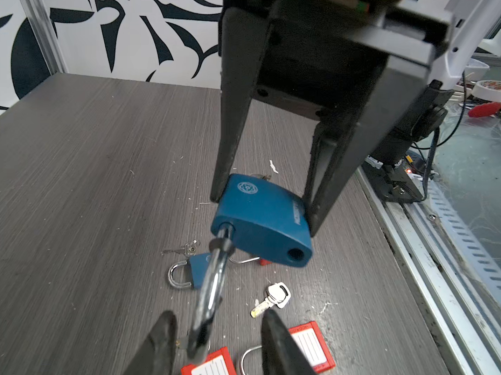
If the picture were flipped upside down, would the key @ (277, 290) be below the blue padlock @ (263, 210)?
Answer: no
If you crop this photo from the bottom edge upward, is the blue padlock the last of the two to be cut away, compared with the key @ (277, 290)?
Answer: yes
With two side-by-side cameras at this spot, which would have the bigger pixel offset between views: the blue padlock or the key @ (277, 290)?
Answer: the blue padlock
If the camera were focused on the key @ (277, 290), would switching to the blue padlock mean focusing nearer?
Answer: yes
